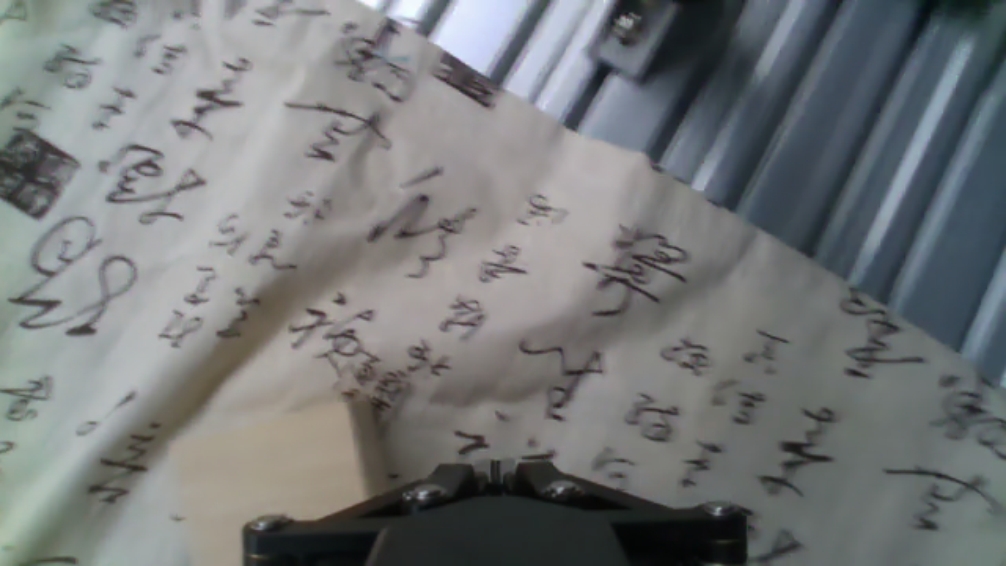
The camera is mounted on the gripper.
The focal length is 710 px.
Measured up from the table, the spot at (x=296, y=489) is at 5.7 centimeters.
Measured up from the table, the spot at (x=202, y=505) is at 5.6 centimeters.
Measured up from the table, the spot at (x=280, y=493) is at 5.7 centimeters.
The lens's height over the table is 30.5 centimeters.
